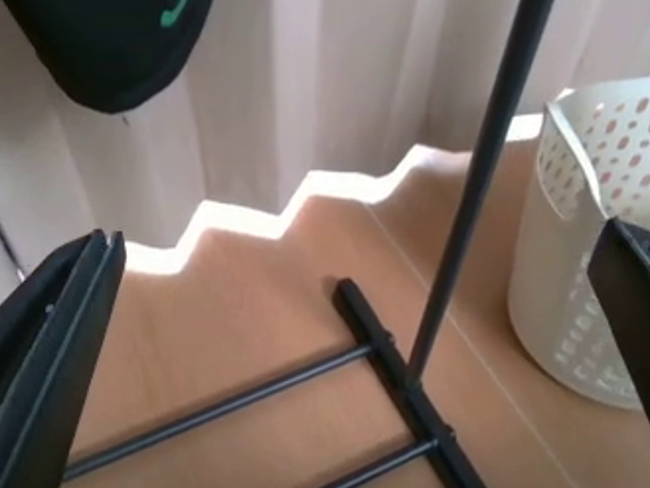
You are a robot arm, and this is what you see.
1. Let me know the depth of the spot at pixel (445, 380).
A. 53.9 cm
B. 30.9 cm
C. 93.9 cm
C
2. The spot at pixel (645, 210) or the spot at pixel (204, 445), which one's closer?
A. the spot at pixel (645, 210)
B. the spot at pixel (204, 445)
B
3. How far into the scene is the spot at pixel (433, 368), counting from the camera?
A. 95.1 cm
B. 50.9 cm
A
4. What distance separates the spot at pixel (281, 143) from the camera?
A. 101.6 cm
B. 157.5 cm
A
